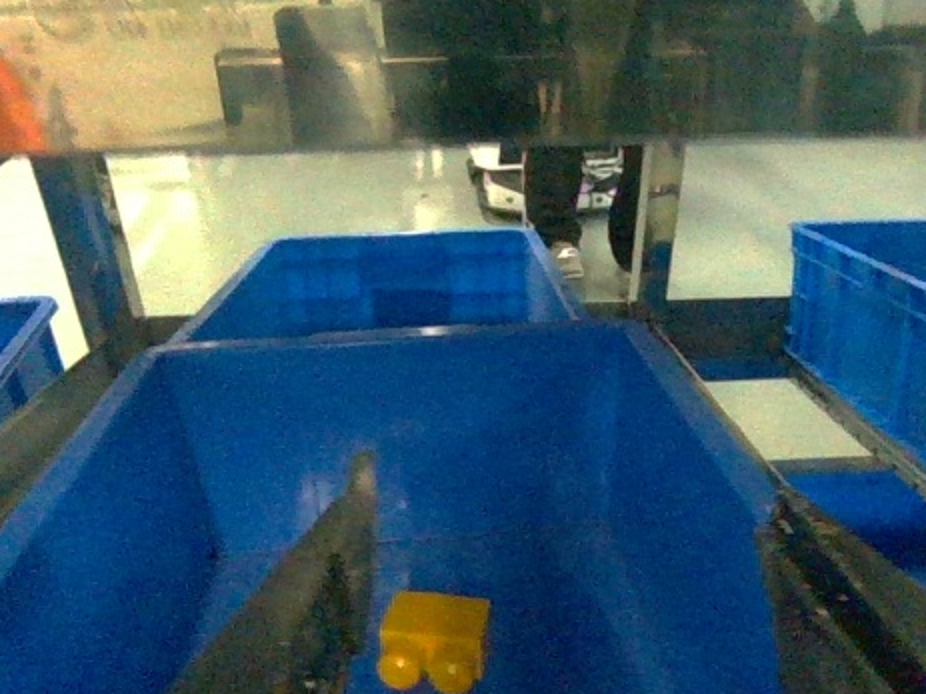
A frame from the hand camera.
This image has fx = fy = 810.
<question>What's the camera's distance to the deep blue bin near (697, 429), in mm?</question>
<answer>about 445 mm</answer>
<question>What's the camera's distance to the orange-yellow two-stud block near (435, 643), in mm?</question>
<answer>about 490 mm</answer>
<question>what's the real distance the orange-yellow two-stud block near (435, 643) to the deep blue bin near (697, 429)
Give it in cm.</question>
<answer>about 21 cm</answer>
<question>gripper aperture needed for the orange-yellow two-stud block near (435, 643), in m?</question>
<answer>about 0.07 m</answer>
